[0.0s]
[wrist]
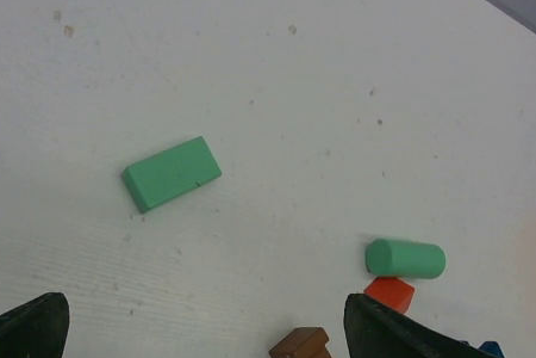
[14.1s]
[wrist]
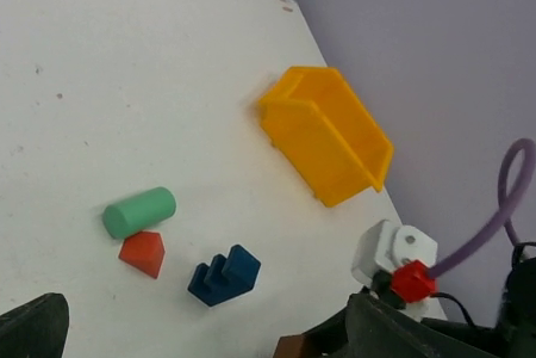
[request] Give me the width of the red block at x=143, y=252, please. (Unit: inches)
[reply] 1.4 in
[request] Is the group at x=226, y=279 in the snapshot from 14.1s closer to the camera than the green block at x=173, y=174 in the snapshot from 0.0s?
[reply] no
